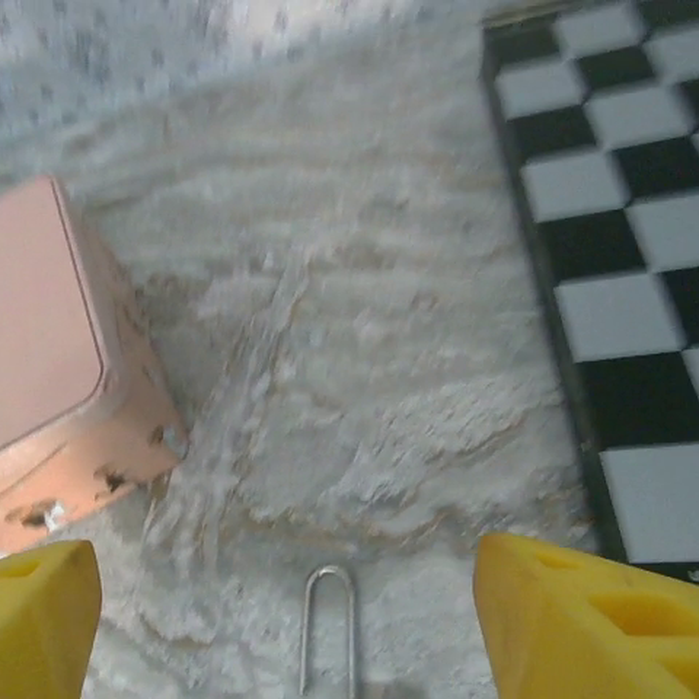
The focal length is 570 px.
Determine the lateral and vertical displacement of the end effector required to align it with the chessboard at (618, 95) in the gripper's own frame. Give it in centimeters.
Aligning the claw with the chessboard at (618, 95) in the gripper's frame takes 18.1 centimeters to the right and 6.7 centimeters up.

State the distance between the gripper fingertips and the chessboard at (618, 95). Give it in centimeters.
The chessboard at (618, 95) sits 32.7 centimeters from the gripper's fingertips.

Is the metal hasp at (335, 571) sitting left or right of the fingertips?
To grasp the metal hasp at (335, 571), the jaws have to slide right.

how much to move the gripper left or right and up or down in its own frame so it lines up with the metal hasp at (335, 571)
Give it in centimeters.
To line the gripper up with the metal hasp at (335, 571) in its own frame, it should move 2.4 centimeters to the right and 13.1 centimeters down.

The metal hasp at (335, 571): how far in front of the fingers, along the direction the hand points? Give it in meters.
Ignoring sideways offset, the metal hasp at (335, 571) is ahead of the fingertips along the gripper's axis by 0.122 meters.

